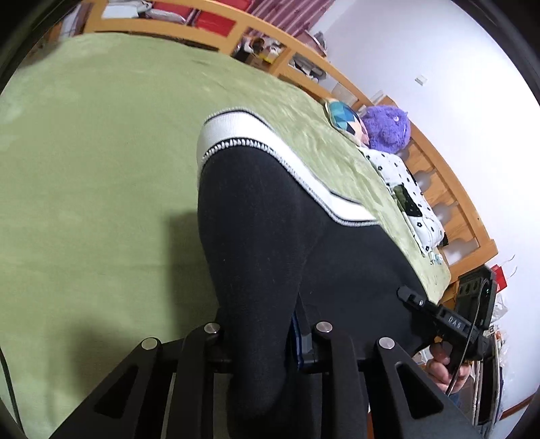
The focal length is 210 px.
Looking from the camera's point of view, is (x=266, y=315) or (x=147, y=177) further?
(x=147, y=177)

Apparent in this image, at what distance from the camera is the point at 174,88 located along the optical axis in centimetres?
34.4

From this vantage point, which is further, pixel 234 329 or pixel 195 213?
pixel 195 213

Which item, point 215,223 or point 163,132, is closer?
point 215,223

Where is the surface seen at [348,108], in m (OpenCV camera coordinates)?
(0.471, -0.731, 0.970)

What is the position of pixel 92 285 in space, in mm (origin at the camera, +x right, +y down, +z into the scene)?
(-150, 43, 128)

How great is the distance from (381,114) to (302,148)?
0.98m

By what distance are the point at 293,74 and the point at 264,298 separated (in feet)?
3.79

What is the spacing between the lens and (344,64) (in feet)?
4.53

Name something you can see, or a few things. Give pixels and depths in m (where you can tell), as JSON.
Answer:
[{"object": "green blanket", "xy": [84, 169]}, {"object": "white waistband", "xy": [236, 125]}, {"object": "purple plush", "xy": [388, 126], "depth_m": 0.992}, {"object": "wooden bed rail", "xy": [281, 60], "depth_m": 0.736}, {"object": "spotted pillow", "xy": [402, 175], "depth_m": 0.979}, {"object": "black pants", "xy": [270, 236]}]

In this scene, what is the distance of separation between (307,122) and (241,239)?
71.7cm

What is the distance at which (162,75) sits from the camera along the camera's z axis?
351 mm

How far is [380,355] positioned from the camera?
6.2cm

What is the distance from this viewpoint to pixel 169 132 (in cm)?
27.1

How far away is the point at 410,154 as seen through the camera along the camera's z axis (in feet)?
3.48

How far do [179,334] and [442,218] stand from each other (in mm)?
1411

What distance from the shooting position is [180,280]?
18.1cm

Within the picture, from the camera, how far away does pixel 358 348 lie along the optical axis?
0.07m
